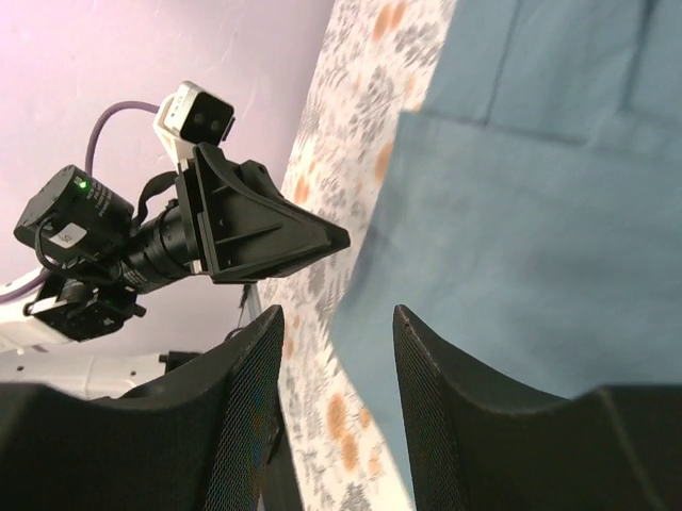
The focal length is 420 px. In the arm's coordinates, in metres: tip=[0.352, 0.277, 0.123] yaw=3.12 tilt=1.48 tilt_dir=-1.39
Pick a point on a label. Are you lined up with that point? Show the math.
Label: at (67, 238)
Going straight down, the gripper lands at: (538, 346)
Gap right in the picture ≈ -0.190 m
Gap up in the picture ≈ 0.099 m
Picture right, in the arm's axes = (cos(yaw), sin(yaw)) = (cos(3.12), sin(3.12)) = (-1.000, 0.022)
Picture up, in the arm's axes = (-sin(yaw), cos(yaw)) = (-0.022, -1.000)
Move = gap right × picture right + gap up × picture up = -0.190 × (-1.000, 0.022) + 0.099 × (-0.022, -1.000) = (0.188, -0.103) m
New position = tip + move = (0.352, 0.277) + (0.188, -0.103) = (0.540, 0.174) m
Length of the move = √(0.188² + (-0.103)²) = 0.214 m
Lined up (within 0.02 m)? 0.214 ≥ 0.02, so no
